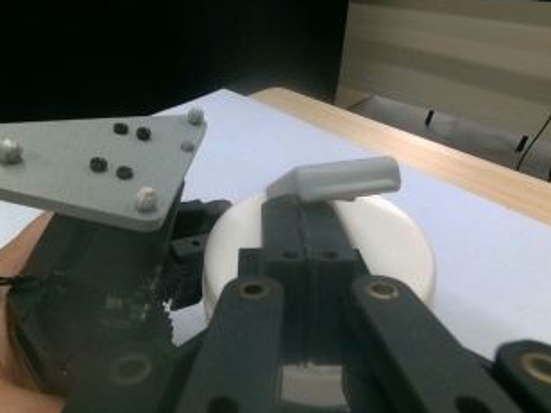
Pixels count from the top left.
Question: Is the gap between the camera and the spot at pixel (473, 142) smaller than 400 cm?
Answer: yes

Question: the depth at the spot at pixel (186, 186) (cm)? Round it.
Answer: 37 cm

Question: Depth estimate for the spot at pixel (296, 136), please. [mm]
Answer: 437 mm

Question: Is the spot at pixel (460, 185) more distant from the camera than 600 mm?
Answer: no

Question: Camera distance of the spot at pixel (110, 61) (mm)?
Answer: 701 mm

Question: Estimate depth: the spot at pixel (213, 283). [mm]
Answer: 105 mm

